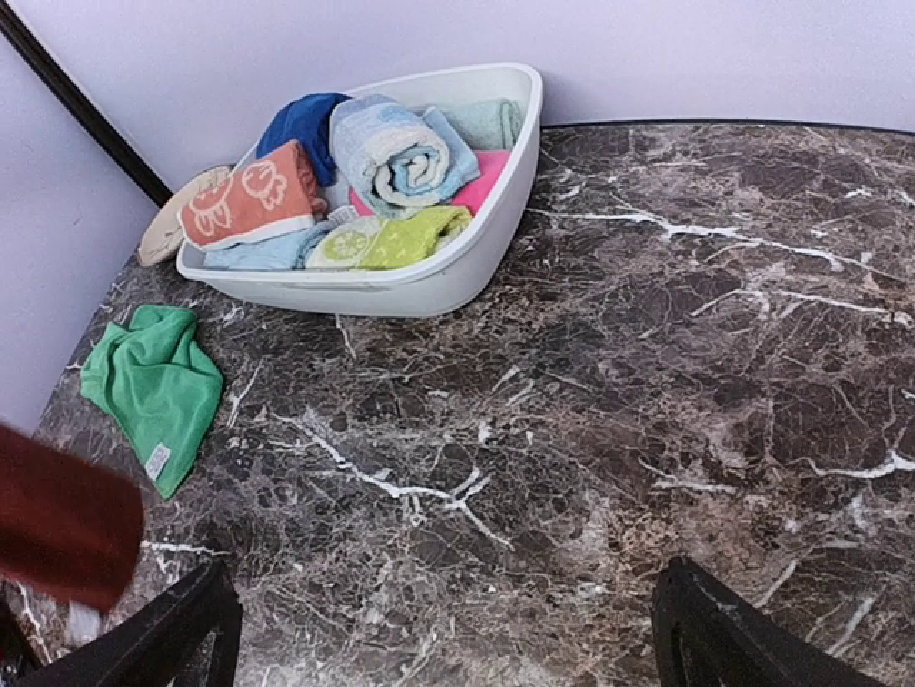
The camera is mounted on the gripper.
Suppose the lens faces north horizontally: is the orange bunny towel @ [272, 199] more to the west or east of the image centre?
west
If the image is split into two equal columns numbered 0 and 1 from the right, which holds the orange bunny towel @ [272, 199], column 0 or column 1?
column 1
